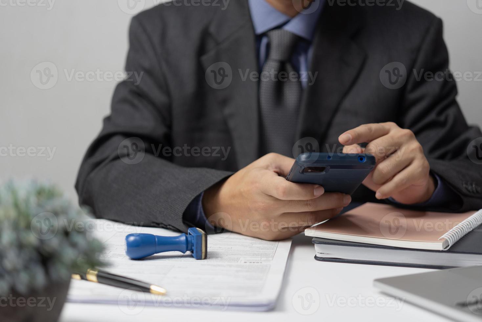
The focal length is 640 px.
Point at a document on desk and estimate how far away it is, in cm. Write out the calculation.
Pixel: (189, 275)
Edges: (72, 281), (284, 272)
Apparent span = sqrt((284 - 72)^2 + (281 - 272)^2) = 212 px
Physical span: about 20.5 cm
Depth = focal length * physical span / apparent span = 640 * 20.5 / 212 = 61.9 cm
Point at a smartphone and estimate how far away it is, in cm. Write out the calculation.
Pixel: (332, 171)
Edges: (290, 171), (371, 171)
Apparent span = 371 - 290 = 81 px
Physical span: about 8.3 cm
Depth = focal length * physical span / apparent span = 640 * 8.3 / 81 = 65.6 cm
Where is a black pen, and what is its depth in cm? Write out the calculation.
Pixel: (118, 281)
Edges: (72, 274), (166, 291)
Apparent span = sqrt((166 - 72)^2 + (291 - 274)^2) = 96 px
Physical span: about 8.7 cm
Depth = focal length * physical span / apparent span = 640 * 8.7 / 96 = 58.0 cm
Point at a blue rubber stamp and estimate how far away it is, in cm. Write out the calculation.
Pixel: (166, 244)
Edges: (126, 245), (207, 242)
Apparent span = sqrt((207 - 126)^2 + (245 - 242)^2) = 81 px
Physical span: about 8.4 cm
Depth = focal length * physical span / apparent span = 640 * 8.4 / 81 = 66.4 cm
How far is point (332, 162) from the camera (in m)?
0.636
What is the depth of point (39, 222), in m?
0.465
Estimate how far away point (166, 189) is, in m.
0.853
